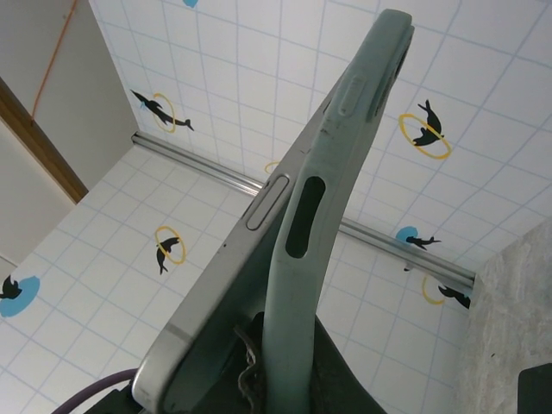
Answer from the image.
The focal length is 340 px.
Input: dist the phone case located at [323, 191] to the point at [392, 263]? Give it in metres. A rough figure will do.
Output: ~0.79 metres
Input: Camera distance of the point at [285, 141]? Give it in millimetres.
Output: ~725 millimetres
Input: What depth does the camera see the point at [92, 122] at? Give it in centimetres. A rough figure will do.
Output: ~195 centimetres
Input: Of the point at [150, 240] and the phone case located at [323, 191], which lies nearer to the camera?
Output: The phone case located at [323, 191]
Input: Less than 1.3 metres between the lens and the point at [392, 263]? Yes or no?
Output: Yes
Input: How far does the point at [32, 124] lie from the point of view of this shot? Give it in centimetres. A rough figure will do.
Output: ~168 centimetres
